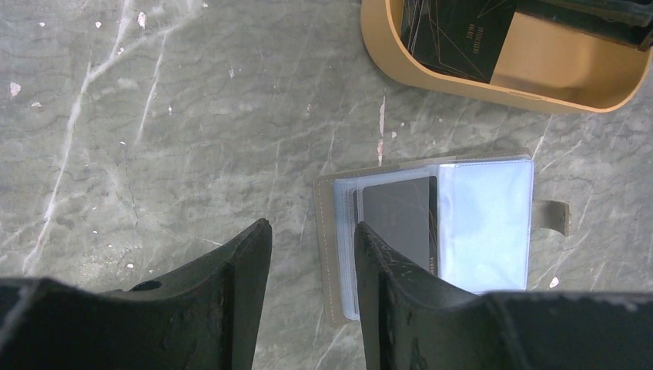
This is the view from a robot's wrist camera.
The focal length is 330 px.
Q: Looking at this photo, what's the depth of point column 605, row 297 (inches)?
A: 1.3
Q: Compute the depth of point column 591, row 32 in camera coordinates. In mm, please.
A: 196
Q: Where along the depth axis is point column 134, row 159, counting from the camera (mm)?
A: 176
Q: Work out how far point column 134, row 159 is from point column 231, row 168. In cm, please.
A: 5.0
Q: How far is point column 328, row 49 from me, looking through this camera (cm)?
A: 19.5
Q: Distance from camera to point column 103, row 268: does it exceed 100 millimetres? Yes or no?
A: Yes.
